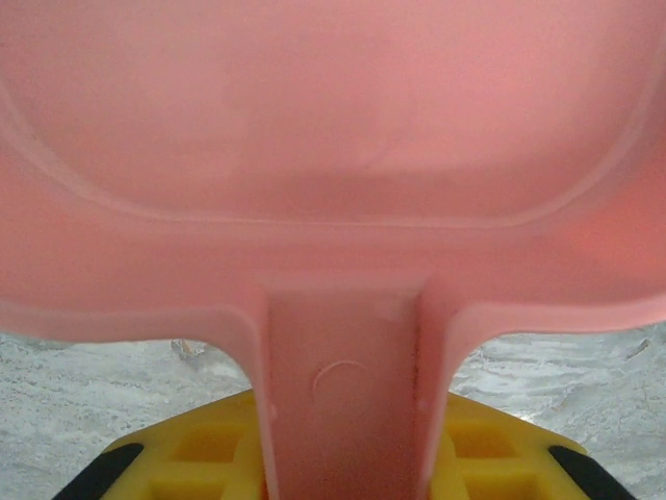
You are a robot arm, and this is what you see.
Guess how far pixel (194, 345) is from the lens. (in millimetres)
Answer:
265
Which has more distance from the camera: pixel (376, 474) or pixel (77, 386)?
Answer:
pixel (77, 386)
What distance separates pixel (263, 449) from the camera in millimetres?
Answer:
57
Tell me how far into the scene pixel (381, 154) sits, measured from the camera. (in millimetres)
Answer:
79
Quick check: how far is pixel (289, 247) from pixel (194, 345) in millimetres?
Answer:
224
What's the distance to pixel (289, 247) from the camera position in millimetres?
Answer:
68
